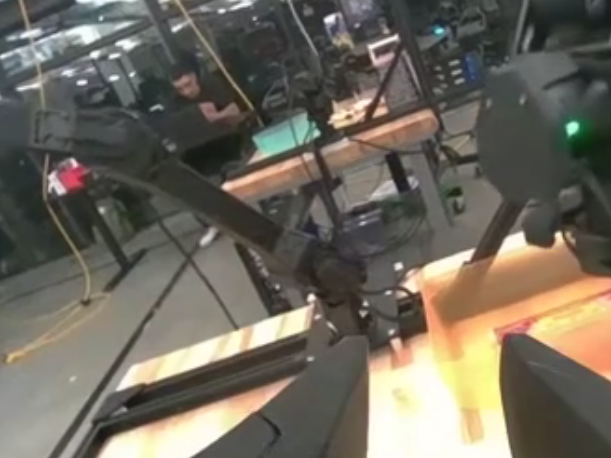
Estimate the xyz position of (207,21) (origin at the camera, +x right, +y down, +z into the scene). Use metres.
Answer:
(-0.650, -1.418, 4.308)

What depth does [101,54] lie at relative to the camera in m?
4.526

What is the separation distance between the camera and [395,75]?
217.3 centimetres

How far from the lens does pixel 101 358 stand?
3681 millimetres

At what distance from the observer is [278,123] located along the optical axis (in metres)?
2.562

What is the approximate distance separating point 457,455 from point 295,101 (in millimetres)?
1777

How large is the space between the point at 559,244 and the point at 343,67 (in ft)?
6.071

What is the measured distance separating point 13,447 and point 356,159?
2.245 m

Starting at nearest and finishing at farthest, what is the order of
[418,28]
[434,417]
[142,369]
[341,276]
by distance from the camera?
[434,417] < [341,276] < [142,369] < [418,28]

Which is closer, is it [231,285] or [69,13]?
[231,285]

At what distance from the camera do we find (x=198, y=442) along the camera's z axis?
0.738 metres

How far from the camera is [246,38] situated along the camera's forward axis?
4.294 m

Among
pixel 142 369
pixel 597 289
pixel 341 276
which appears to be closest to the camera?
pixel 597 289

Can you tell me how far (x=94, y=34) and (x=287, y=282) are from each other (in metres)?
4.252

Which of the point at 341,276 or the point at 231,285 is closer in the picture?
the point at 341,276

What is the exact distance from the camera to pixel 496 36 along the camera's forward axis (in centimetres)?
196.6

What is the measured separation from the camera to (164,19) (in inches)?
171.31

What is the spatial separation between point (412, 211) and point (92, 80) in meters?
2.705

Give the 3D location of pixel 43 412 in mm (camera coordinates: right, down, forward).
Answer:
(-1341, 955, 3276)

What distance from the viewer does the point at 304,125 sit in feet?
7.384

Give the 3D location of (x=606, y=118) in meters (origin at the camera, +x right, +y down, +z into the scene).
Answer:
(0.130, -0.048, 0.248)

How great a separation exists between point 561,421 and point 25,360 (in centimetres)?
468.2
